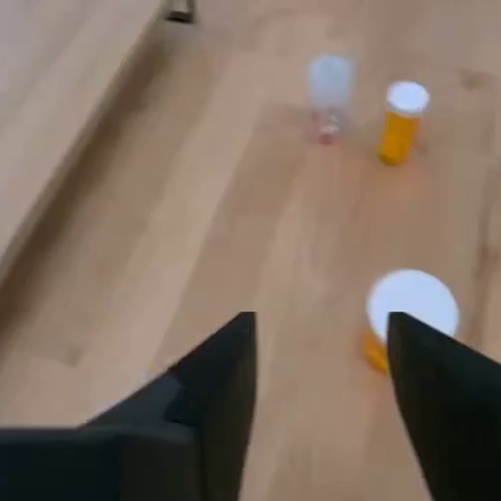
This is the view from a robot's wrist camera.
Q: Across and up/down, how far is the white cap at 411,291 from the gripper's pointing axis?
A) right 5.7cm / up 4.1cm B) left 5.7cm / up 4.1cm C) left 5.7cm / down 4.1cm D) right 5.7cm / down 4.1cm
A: D
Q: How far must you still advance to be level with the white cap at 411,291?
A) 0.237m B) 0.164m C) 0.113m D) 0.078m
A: C
